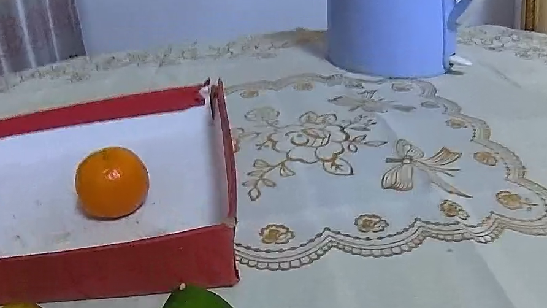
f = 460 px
The orange at 113,177: how wide?
A) 4.2 centimetres
B) 9.3 centimetres
C) 1.9 centimetres

A

Find which of the orange at 113,177 and the blue kettle lies farther from the camera.
A) the orange
B) the blue kettle

B

